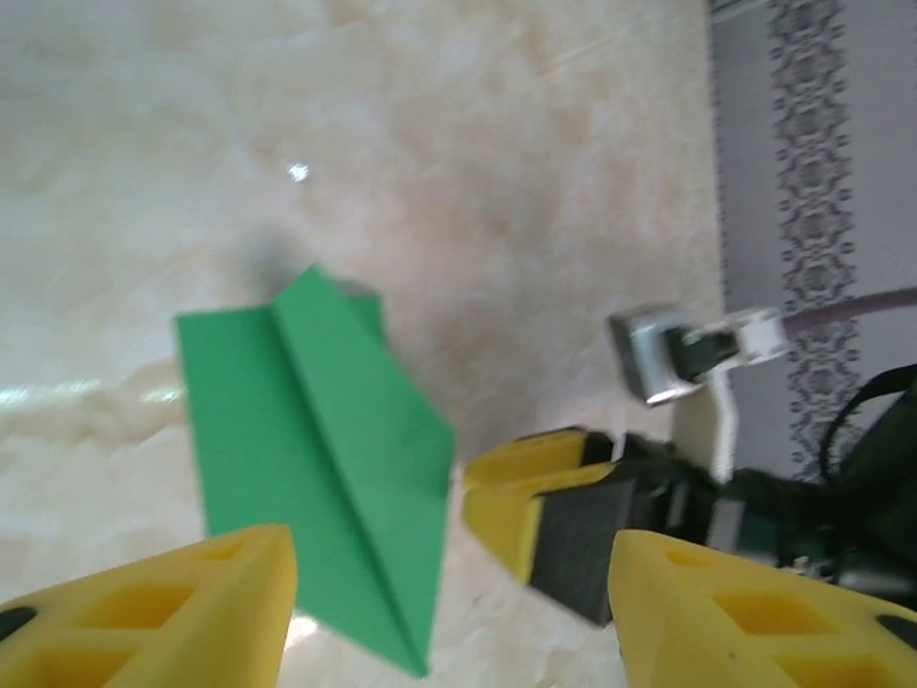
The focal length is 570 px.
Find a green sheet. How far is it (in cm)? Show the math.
Position in the image: (320, 440)
Opposite edges: (204, 497), (450, 458)
Size in pixels = √((450 − 204)² + (497 − 458)²) = 249 px
True size ≈ 10.5 cm
Depth = focal length × true size / size in pixels = 570 × 10.5 / 249 = 24.0 cm
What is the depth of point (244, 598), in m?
0.072
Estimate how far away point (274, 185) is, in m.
0.232
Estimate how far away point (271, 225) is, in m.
0.230
